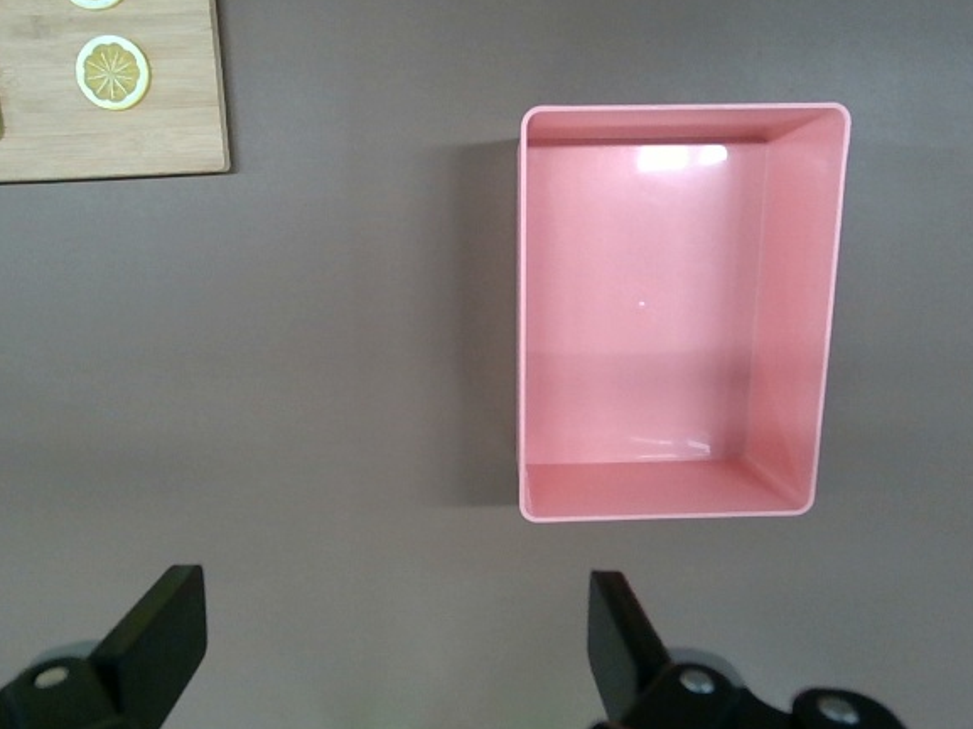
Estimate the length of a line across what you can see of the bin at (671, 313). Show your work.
True size ≈ 32.6 cm
Opposite edges: (683, 107), (683, 517)
Size in the image = 517 − 107 = 410 px
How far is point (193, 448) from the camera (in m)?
0.619
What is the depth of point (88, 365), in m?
0.603
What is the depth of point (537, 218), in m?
0.583
